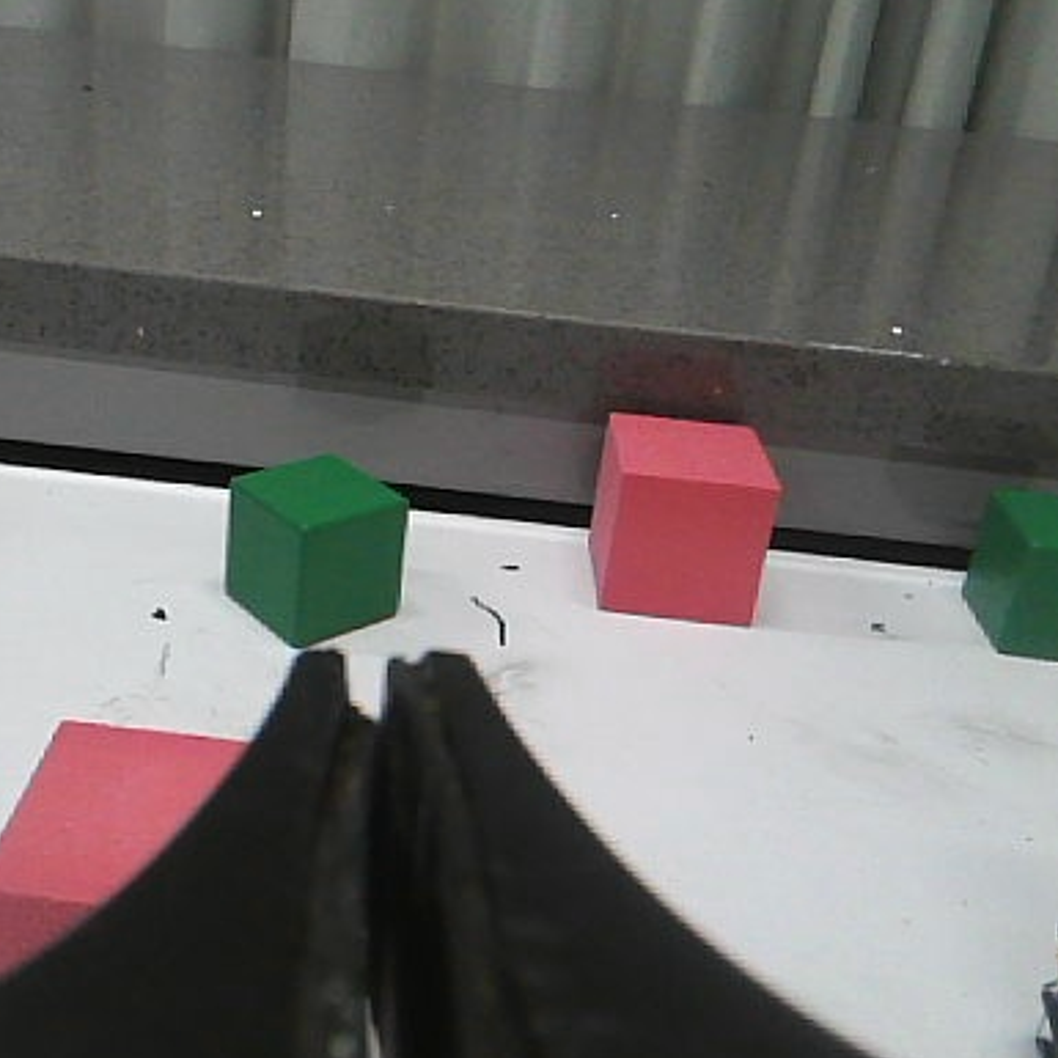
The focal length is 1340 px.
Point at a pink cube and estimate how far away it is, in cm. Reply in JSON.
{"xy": [685, 509], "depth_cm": 50.3}
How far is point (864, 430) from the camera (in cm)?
56.4
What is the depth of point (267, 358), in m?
0.57
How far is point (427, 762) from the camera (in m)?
0.10
